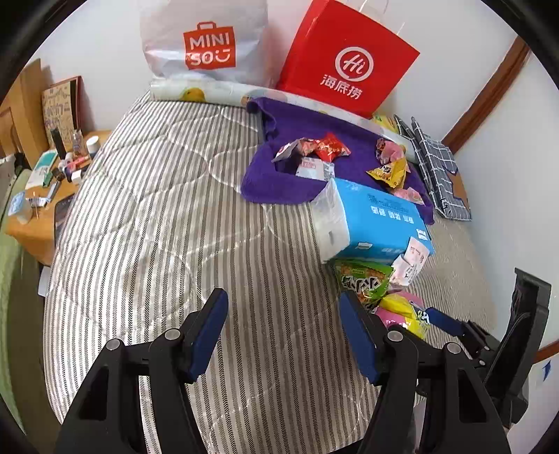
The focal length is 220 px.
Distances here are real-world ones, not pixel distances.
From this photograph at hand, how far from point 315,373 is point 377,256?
140mm

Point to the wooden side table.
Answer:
(35, 227)

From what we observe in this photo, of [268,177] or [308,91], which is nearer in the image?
[268,177]

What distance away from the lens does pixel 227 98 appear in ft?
1.029

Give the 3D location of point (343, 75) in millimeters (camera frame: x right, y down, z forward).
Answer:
(124, -341, 343)

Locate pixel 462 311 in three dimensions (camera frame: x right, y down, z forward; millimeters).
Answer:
(351, 144, 297)

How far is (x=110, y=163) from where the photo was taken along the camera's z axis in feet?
0.664

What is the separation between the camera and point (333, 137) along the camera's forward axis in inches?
13.70

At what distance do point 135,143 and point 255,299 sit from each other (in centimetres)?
27.0

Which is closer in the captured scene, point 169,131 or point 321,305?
point 321,305

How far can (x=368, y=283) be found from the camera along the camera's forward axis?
196 mm

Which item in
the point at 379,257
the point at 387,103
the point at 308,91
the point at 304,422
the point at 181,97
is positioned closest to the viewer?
the point at 304,422

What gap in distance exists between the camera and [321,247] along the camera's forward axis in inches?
9.45

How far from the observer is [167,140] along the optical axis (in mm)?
253

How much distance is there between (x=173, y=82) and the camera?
0.266m

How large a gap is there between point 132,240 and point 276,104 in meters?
0.318

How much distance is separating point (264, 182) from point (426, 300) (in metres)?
0.294

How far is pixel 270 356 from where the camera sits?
170mm
